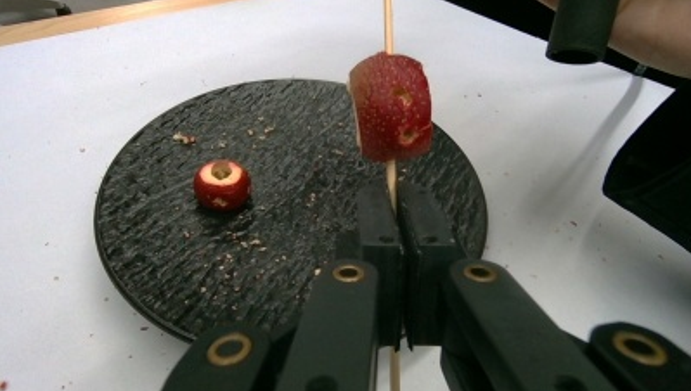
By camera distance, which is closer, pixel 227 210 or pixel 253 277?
pixel 253 277

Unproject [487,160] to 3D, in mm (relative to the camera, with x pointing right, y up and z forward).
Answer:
(106, 26, 277)

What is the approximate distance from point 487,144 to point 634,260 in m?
0.123

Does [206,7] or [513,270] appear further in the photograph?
[206,7]

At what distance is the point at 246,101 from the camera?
10.52 inches

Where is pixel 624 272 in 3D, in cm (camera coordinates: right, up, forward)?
(16.4, -4.5, 21.5)

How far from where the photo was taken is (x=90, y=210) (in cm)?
21.1

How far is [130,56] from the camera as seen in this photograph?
33.0 centimetres

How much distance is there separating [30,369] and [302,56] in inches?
12.00

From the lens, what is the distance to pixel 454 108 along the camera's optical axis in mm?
324

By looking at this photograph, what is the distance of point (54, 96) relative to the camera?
279mm

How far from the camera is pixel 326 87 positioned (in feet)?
0.933

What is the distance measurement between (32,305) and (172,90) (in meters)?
0.185

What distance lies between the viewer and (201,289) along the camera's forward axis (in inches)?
6.54

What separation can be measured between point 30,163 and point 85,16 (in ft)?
0.913

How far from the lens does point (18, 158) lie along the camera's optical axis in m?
0.233

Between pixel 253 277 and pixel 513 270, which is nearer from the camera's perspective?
pixel 253 277

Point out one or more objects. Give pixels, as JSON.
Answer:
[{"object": "thin wooden skewer", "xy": [387, 18]}]
